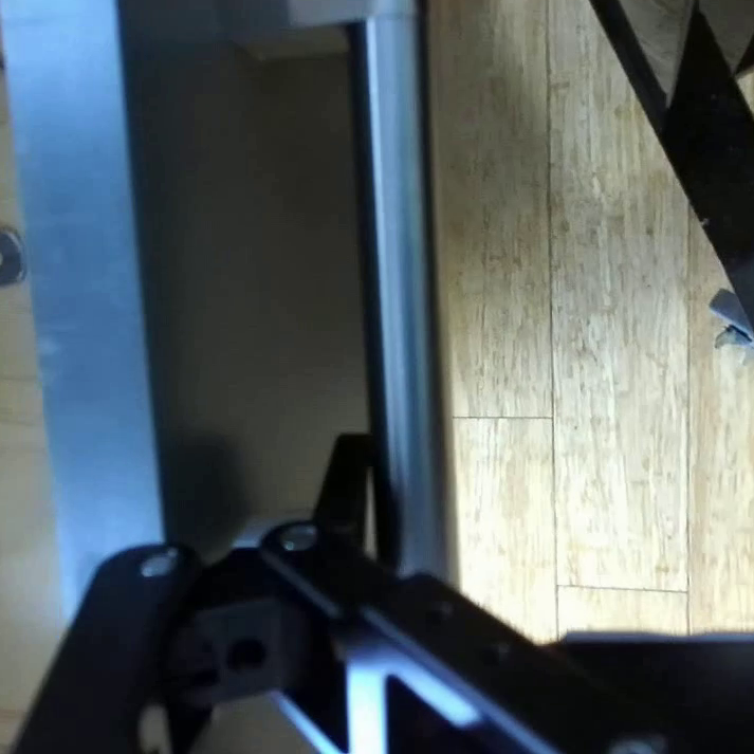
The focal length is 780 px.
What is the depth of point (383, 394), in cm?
13.7
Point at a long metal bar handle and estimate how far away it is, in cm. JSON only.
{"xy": [415, 503], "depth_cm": 13.6}
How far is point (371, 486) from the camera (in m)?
0.14
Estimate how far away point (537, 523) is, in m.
0.89
